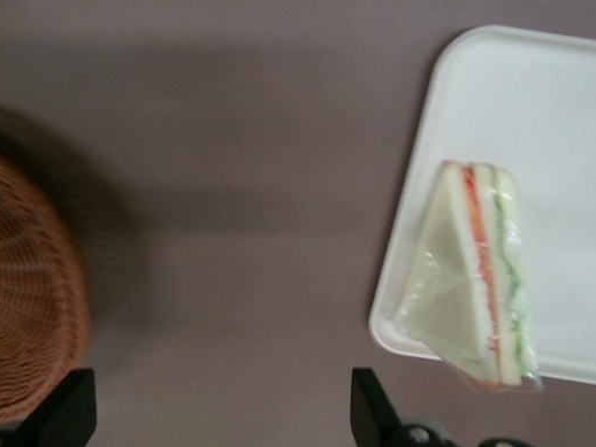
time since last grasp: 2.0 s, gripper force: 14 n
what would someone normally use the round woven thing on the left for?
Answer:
holding or carrying things
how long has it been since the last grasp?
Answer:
it's been 2.0 s since the last grasp.
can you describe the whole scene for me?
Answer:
a wedge-shaped sandwich in clear wrapping lies over the edge of a white tray on the right side. a brown woven basket is partly in view on the left, and both sit on a plain greyish-brown surface. two black gripper fingers poke in from the bottom.
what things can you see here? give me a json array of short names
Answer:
["wicker basket", "white tray", "wrapped sandwich", "black gripper fingers", "table surface"]
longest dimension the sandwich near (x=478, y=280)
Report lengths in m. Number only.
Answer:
0.149
